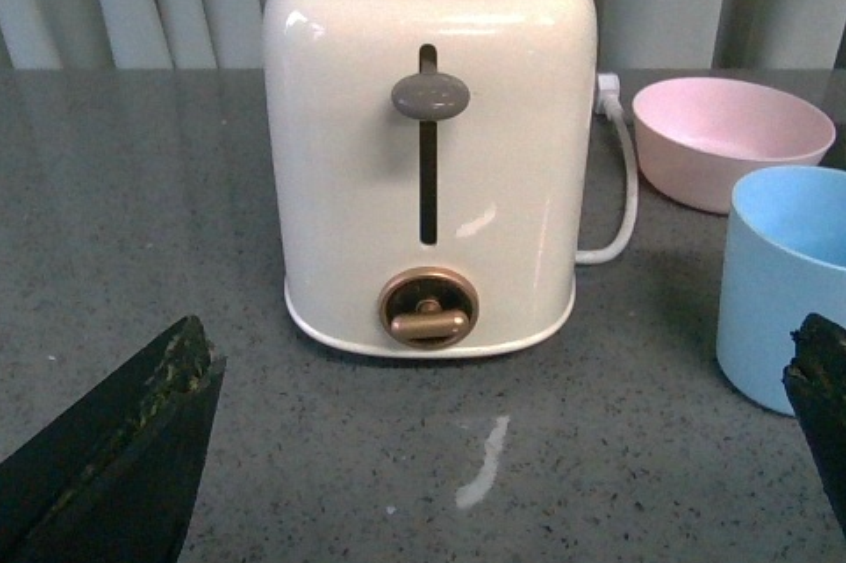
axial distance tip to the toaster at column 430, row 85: 12.1 centimetres
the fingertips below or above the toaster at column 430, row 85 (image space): below
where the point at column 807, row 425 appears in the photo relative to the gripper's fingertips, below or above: below
